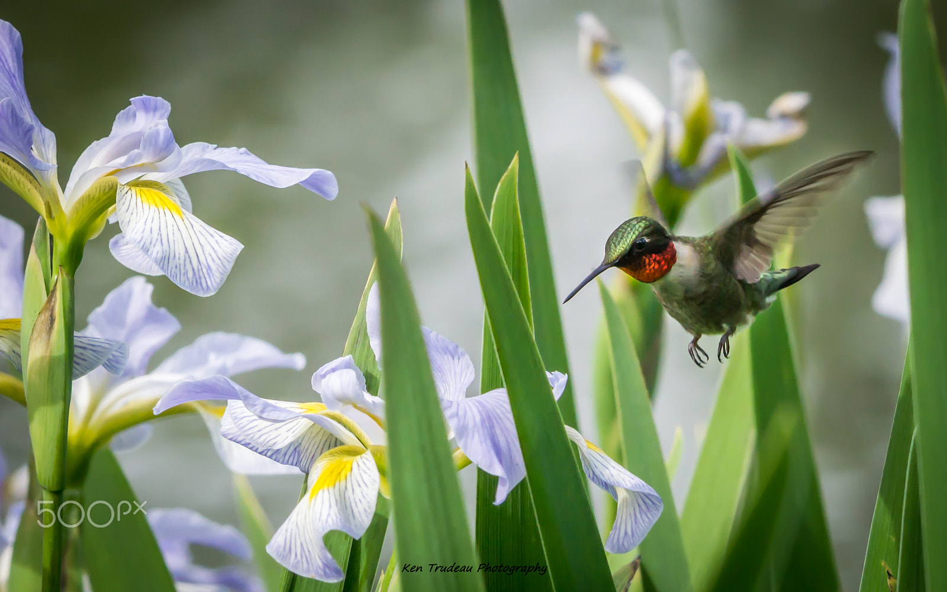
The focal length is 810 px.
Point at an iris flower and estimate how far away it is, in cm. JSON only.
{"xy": [367, 464], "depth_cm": 16.8}
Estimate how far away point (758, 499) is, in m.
0.249
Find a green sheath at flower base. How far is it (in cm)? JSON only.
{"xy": [50, 383], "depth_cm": 16.8}
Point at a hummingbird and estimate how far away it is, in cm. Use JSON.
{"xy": [722, 256], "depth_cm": 22.3}
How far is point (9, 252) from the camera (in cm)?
23.8
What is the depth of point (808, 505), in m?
0.251
